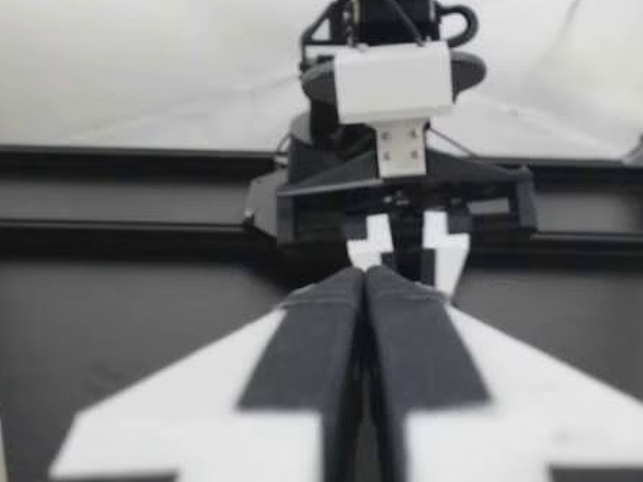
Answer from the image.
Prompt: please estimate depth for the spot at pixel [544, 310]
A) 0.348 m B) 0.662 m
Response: B) 0.662 m

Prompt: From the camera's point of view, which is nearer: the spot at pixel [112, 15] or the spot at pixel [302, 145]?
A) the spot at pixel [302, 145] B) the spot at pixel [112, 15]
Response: A) the spot at pixel [302, 145]

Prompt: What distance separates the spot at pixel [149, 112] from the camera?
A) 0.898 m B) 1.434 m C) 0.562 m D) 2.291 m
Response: A) 0.898 m

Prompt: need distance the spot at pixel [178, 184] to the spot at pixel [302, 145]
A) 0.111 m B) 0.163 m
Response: B) 0.163 m

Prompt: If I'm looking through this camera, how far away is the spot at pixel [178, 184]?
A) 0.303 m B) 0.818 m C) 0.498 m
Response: B) 0.818 m

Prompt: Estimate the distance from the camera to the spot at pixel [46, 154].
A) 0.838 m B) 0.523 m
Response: A) 0.838 m

